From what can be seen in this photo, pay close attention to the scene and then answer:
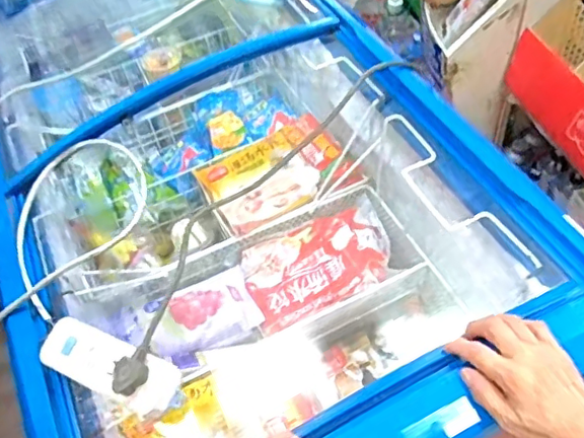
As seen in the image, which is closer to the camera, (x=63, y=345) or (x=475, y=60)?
(x=63, y=345)

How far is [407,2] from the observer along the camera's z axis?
2.03 m

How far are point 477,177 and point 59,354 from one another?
51.8cm

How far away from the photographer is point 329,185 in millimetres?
898

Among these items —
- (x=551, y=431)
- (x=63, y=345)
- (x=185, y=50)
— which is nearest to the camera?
(x=551, y=431)

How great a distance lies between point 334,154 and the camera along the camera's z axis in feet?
3.08

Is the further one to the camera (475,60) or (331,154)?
(475,60)

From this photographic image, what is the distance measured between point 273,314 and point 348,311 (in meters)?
0.10

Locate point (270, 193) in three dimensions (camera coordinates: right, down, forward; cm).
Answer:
(-3.4, -4.1, 91.7)

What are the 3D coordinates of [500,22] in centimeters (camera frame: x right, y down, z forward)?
(46.9, -44.1, 131.1)

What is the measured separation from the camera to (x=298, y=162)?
939 mm

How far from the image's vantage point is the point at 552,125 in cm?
128.3

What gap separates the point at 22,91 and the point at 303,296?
2.158 ft

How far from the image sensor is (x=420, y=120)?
0.77 metres

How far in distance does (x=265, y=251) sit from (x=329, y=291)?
118 mm

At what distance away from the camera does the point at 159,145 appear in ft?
3.71

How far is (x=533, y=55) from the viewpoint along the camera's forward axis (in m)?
1.27

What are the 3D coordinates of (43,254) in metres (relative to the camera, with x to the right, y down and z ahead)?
(-0.335, 0.048, 0.785)

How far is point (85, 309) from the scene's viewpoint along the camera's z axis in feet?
2.59

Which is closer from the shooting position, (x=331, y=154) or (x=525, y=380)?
(x=525, y=380)

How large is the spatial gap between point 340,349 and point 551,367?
1.332ft

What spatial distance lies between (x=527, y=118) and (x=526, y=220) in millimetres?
881

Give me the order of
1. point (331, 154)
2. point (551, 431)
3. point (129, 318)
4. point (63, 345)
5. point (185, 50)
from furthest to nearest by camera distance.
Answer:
point (185, 50), point (331, 154), point (129, 318), point (63, 345), point (551, 431)
